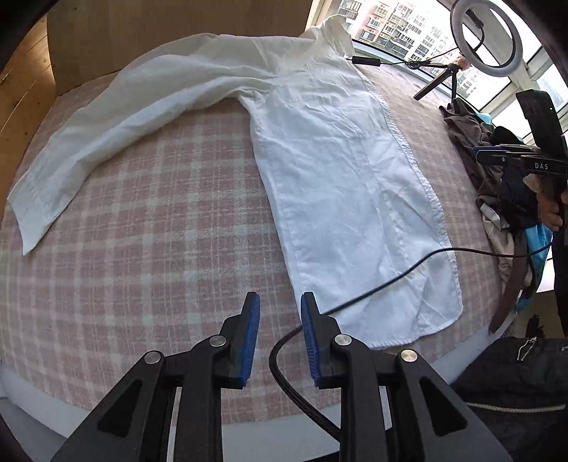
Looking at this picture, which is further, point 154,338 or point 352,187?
point 352,187

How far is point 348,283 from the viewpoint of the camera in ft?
0.723

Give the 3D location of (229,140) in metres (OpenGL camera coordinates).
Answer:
(-0.062, 0.118, -0.239)

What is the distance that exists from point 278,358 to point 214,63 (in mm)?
364

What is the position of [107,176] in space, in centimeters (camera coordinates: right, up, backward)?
(-22.1, 7.9, -20.4)

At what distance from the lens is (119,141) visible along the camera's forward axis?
0.207 meters

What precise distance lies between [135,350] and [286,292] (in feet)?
0.590

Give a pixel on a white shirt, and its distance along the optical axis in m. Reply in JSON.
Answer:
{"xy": [337, 177], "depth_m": 0.256}

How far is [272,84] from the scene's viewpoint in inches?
10.60

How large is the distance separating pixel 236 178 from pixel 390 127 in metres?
0.269

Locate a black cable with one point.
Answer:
(396, 279)

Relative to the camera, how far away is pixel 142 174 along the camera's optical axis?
0.697 ft

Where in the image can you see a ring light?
[486, 36]

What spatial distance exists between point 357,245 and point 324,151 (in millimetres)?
126

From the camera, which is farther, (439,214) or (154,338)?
(439,214)

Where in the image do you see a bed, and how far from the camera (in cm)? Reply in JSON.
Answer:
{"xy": [141, 248], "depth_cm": 20.2}

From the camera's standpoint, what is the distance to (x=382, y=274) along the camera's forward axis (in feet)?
0.749

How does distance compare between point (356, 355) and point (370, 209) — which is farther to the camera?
point (370, 209)

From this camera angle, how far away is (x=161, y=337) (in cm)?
18.7

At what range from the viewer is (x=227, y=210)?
0.219 meters

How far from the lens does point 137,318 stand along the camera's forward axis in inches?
7.31
